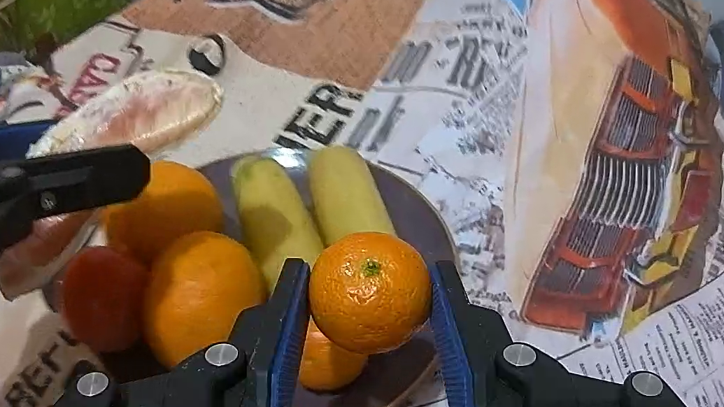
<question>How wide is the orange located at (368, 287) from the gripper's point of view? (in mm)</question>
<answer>31 mm</answer>
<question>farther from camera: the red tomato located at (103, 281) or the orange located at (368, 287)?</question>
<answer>the red tomato</answer>
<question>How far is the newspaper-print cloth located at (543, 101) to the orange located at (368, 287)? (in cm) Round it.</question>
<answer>24 cm</answer>
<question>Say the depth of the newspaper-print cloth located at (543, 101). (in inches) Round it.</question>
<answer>11 in</answer>
